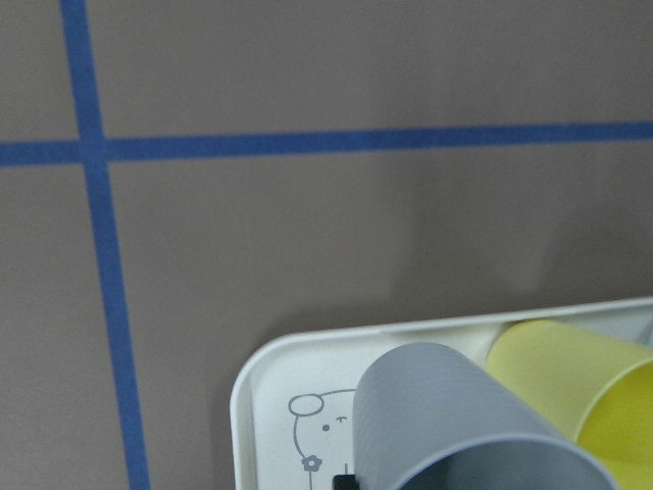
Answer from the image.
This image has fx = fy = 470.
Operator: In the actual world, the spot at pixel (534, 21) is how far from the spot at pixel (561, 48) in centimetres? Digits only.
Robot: 2.1
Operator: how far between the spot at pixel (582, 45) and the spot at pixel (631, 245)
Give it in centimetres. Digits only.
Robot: 11.6
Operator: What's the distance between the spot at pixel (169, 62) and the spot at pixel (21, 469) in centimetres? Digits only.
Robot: 20.0
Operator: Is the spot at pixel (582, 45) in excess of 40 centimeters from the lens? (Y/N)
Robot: N
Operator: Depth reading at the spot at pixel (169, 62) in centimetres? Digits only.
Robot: 20.7
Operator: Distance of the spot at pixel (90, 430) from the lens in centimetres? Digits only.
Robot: 22.5
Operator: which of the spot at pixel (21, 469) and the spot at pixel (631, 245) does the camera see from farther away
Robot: spot at pixel (631, 245)
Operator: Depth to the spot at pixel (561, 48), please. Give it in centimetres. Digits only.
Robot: 24.5
